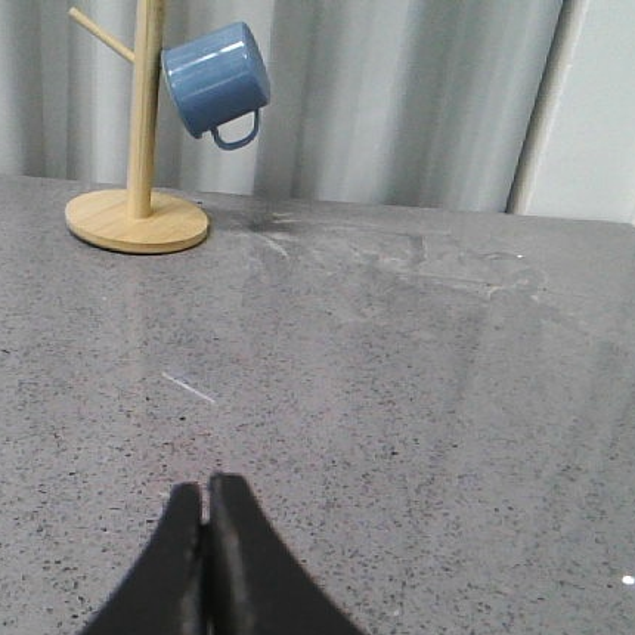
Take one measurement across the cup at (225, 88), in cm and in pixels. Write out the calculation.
Real size ≈ 7.6 cm
Edge pixels: (177, 108), (266, 73)
Size in the image = √((266 - 177)² + (108 - 73)²) = 96 px
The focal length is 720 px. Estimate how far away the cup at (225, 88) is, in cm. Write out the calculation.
Depth = focal length · real size / size in the image = 720 · 7.6 / 96 = 57.0 cm
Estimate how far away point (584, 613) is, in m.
0.289
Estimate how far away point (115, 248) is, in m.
0.579
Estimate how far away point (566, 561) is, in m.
0.314
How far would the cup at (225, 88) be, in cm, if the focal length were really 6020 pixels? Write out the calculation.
Depth = focal length · real size / size in the image = 6020 · 7.6 / 96 = 476.6 cm
